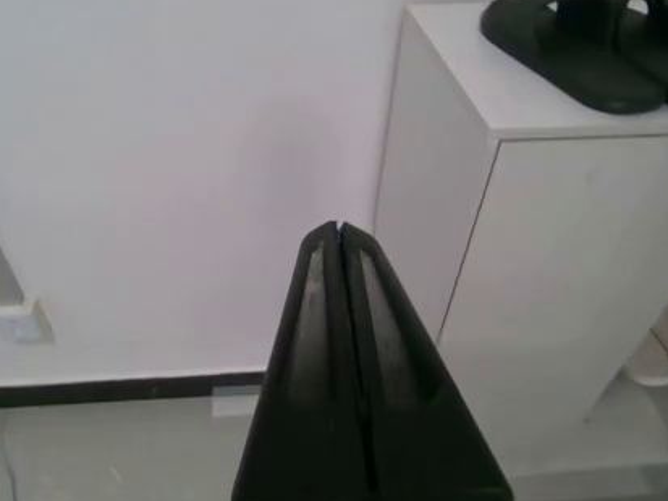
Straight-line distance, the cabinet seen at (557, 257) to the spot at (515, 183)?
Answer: Approximately 10.0cm
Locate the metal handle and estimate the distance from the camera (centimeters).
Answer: I can't spot any metal handle.
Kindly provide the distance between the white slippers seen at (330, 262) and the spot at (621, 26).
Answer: I don't see any white slippers in this image.
